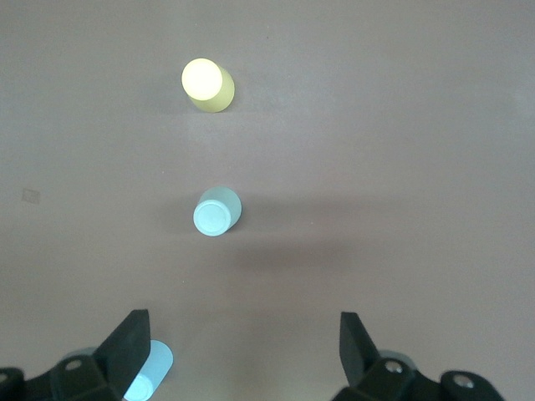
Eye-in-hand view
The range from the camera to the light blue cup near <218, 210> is 48 centimeters.
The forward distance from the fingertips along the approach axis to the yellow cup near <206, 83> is 31 centimeters.
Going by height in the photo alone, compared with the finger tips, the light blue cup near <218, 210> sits higher.
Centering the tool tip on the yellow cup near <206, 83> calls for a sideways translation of 7 centimeters to the left.
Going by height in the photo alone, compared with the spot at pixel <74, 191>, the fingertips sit lower.
